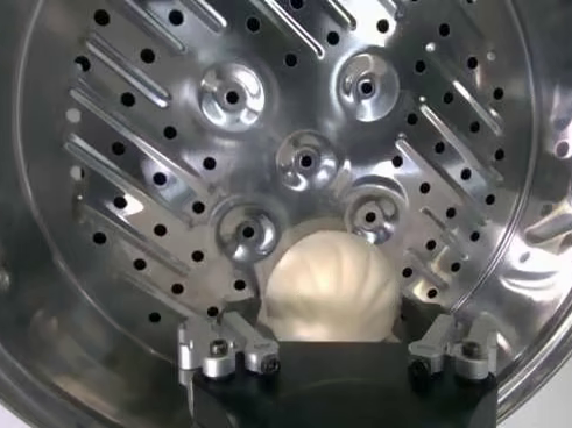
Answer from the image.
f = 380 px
Determine whether point (566, 35) or point (432, 290) is closer to the camera.
Answer:
point (566, 35)
Check: the basket floor at (288, 94) nearer than 14 centimeters to camera? Reply YES or NO.
Answer:
NO
What's the length of the vector from the basket floor at (288, 94) to point (372, 43)? Round it.
Answer:
5 centimeters
